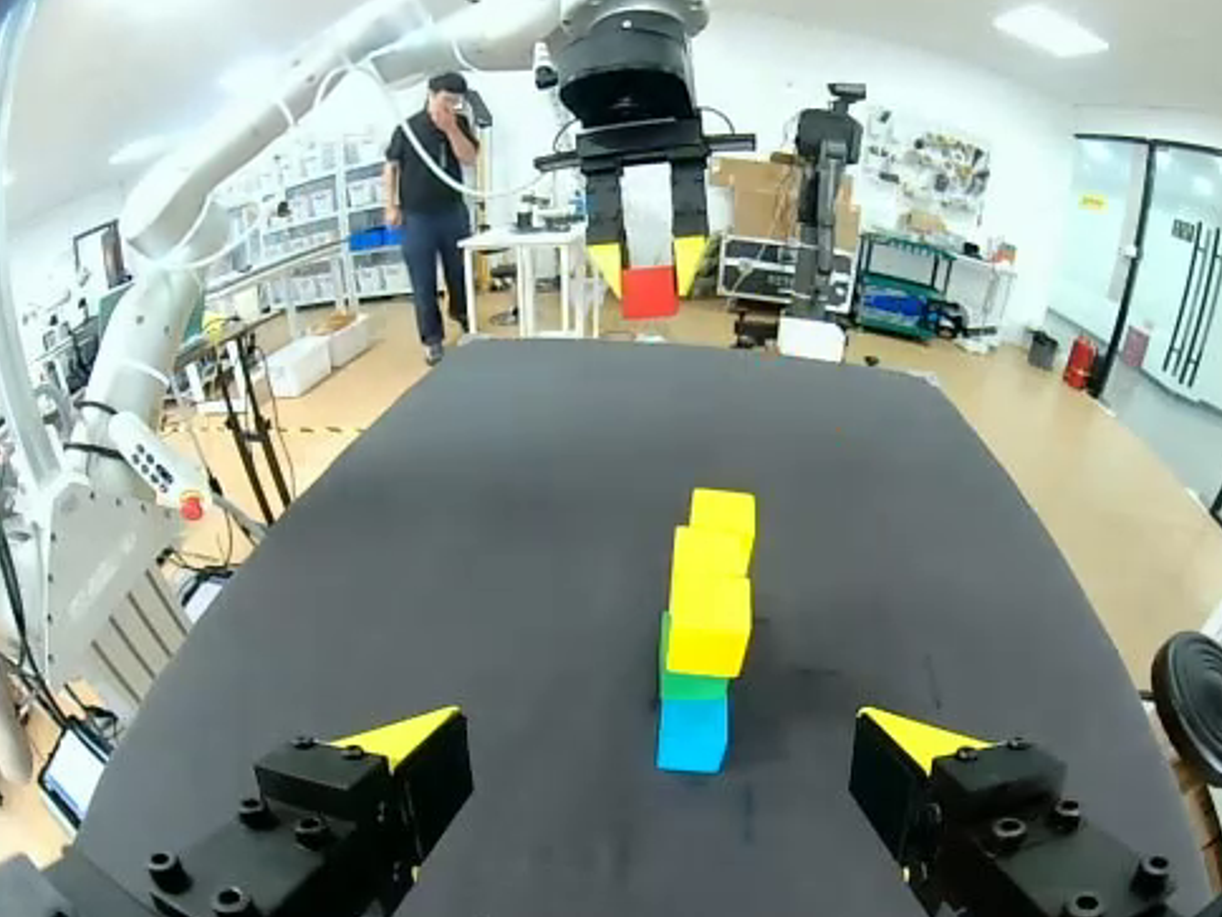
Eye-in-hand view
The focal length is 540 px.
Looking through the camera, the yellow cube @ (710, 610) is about 0.20 metres away.
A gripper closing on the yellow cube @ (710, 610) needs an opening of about 0.03 metres.
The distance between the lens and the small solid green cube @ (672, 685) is 0.23 metres.
